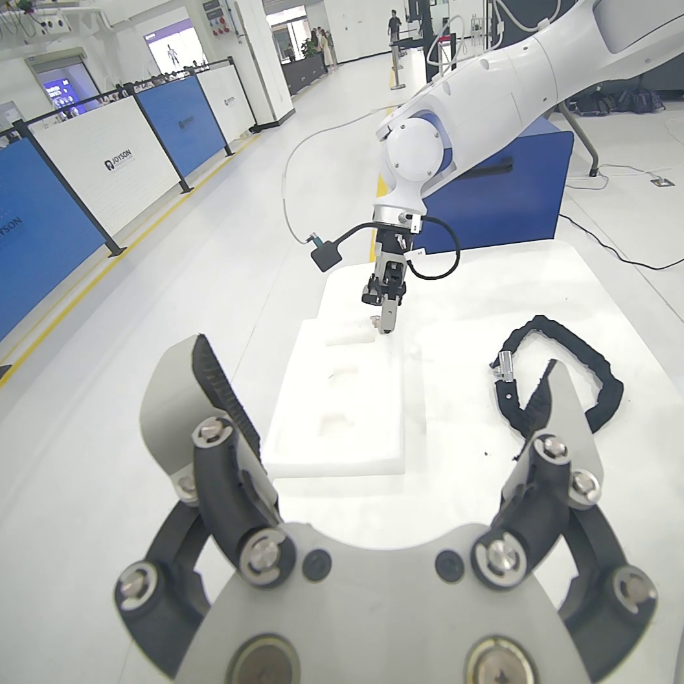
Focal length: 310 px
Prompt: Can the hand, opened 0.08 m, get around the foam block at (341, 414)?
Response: no

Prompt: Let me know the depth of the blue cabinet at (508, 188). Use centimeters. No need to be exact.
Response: About 72 cm.

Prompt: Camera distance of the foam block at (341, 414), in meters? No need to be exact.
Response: 0.47 m, roughly.

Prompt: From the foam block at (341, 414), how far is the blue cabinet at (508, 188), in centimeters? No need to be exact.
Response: Close to 65 cm.

